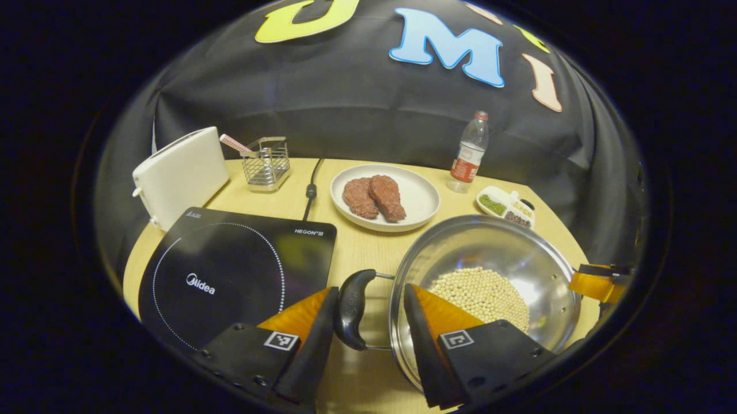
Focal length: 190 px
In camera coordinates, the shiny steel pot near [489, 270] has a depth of 21.9 centimeters.
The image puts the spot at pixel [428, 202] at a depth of 36.1 centimeters.
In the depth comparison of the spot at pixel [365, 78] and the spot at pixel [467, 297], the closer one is the spot at pixel [467, 297].
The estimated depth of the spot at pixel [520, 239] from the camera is 20.7 centimeters.
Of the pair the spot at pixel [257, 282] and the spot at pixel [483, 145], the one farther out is the spot at pixel [483, 145].
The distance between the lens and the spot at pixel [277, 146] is 33.8 centimeters.
